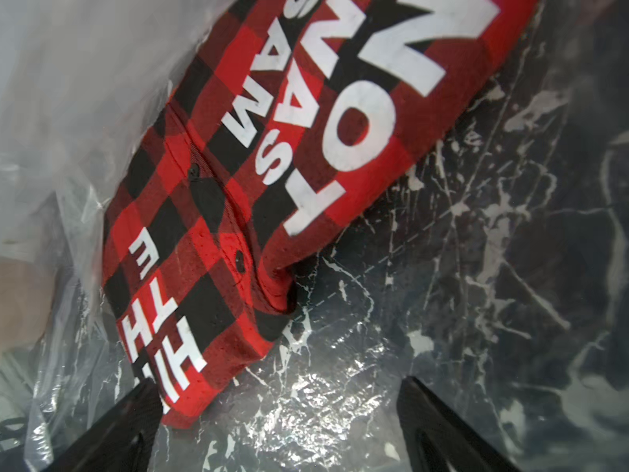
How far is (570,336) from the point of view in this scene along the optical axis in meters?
0.114

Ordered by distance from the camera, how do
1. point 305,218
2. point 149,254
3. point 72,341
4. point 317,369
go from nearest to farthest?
point 305,218 → point 317,369 → point 149,254 → point 72,341

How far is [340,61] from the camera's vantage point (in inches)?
4.89

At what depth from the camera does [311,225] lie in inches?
4.83

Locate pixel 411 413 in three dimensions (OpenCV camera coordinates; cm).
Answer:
(2.9, 5.2, 8.6)

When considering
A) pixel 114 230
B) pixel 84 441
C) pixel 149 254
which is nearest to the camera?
pixel 84 441

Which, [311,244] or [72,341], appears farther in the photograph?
[72,341]

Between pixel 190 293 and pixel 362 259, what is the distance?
119 mm

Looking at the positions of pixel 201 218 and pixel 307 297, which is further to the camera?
pixel 201 218

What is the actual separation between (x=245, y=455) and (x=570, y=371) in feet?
0.559

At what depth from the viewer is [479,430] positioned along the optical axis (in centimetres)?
12.0

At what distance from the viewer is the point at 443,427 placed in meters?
0.072

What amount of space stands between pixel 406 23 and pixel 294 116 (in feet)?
0.197

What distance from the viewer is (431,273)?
0.136 meters

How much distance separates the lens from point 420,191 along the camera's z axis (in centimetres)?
14.4

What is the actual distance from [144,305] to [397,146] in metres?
0.210

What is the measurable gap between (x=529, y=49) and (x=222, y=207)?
17.4cm

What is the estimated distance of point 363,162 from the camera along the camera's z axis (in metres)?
0.115

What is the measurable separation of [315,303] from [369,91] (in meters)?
0.106

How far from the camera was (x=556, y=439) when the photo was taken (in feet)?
0.364

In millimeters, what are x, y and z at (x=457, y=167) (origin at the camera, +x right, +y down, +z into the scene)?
(68, -31, 138)

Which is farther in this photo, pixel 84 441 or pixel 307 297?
pixel 307 297

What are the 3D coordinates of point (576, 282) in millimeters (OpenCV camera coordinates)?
(99, 17, 115)
